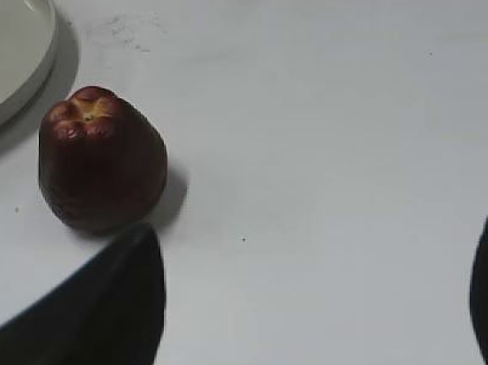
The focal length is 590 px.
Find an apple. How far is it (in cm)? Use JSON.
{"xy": [101, 163], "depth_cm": 31.8}
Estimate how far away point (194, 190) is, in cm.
37.4
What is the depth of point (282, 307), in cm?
32.5
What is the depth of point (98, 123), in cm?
31.7
